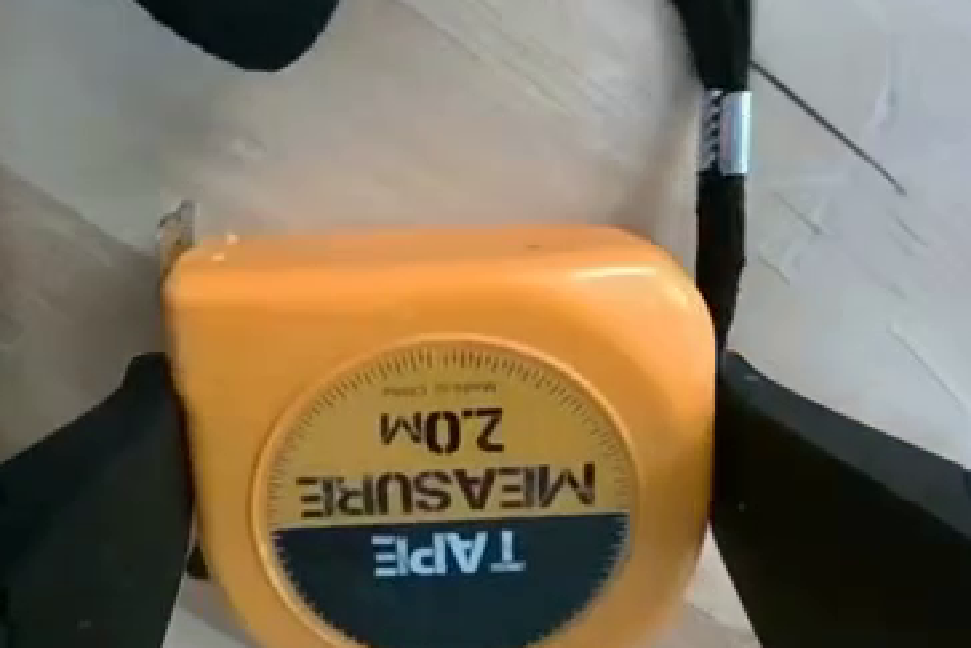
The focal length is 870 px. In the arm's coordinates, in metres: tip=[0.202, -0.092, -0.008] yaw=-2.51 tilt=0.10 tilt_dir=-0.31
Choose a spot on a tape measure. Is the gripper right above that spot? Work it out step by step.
Tape measure: at (446, 377)
Going straight down, the gripper lands at: (461, 404)
Error right in the picture ≈ -0.002 m
Error up in the picture ≈ 0.011 m
Picture right, in the arm's axes = (cos(yaw), sin(yaw)) = (cos(-2.51), sin(-2.51)) = (-0.807, -0.590)
Picture up, in the arm's axes = (-sin(yaw), cos(yaw)) = (0.590, -0.807)
Move = error right × picture right + error up × picture up = -0.002 × (-0.807, -0.590) + 0.011 × (0.590, -0.807) = (0.008, -0.008) m
Target = tip + move = (0.202, -0.092) + (0.008, -0.008) = (0.210, -0.100) m
Distance to move = √(0.008² + (-0.008)²) = 0.011 m
Lined up (within 0.02 m)? 0.011 < 0.02, so yes
